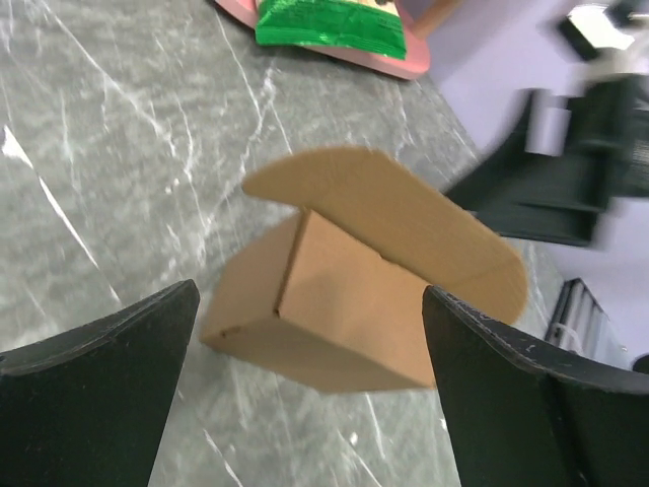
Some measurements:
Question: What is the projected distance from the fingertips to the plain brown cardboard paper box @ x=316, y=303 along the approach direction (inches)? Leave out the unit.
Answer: 0.7

